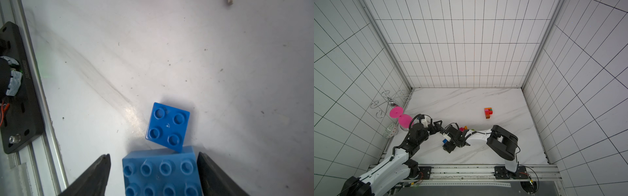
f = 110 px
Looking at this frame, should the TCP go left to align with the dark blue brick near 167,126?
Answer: Nope.
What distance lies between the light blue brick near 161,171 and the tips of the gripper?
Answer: Roughly 0.6 in.
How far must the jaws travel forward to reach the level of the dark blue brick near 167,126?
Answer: Roughly 0.3 in.
